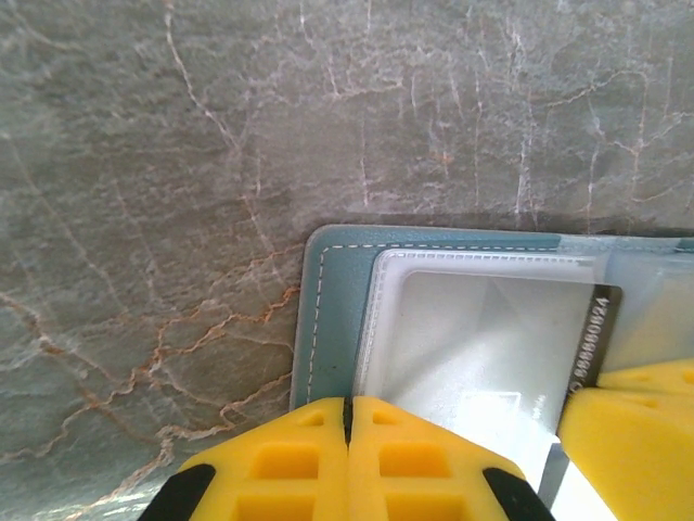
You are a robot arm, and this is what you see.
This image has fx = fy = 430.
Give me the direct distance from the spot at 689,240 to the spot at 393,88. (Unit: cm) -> 9.6 centimeters
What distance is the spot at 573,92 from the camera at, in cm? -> 8.9 centimeters
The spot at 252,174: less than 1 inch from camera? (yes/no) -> no
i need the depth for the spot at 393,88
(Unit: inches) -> 2.9 inches
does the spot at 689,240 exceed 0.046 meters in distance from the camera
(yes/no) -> yes
